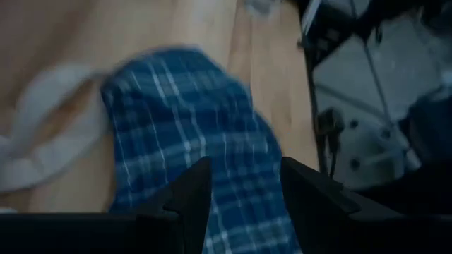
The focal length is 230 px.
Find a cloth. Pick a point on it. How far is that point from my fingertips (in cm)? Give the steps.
Where the fingertips would meet: at (248, 169), depth: about 11.0 cm
Cloth: at (184, 117), depth: about 25.5 cm
Ahead = object depth - fingertip depth = 25.5 - 11.0 = 14.5 cm
Right of the fingertips: about -5.8 cm
Down from the fingertips: about -3.2 cm
Total distance = sqrt(ahead^2 + right^2 + down^2) = sqrt(14.5^2 + (-5.8)^2 + (-3.2)^2) = 15.9 cm
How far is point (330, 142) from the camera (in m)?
0.429
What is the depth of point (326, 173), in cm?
42.4
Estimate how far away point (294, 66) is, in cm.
53.7
